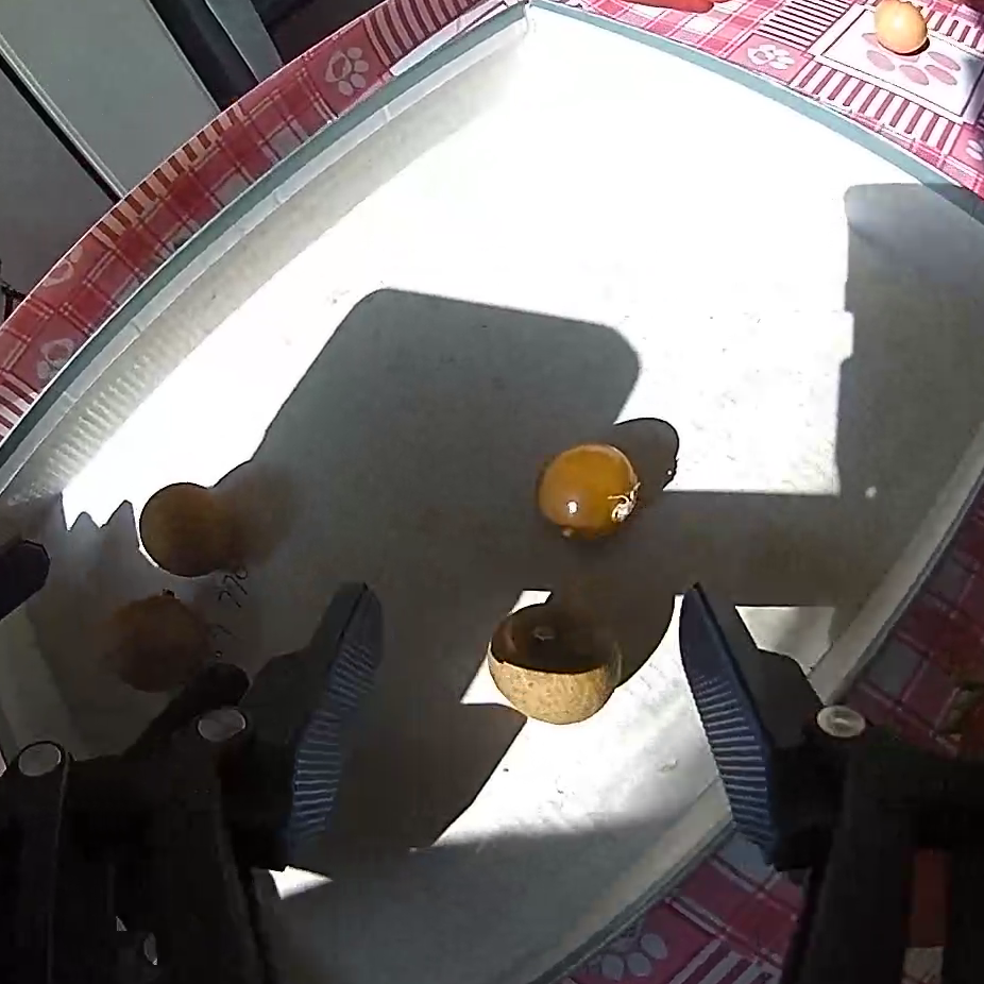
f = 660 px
Input: Edge to edge, how wide is the small orange fruit at [588, 491]?
Output: 0.021 metres.
Input: Measure how far the tan fruit at [186, 529] and the small orange fruit at [588, 491] are from each other.
Output: 0.100 metres.
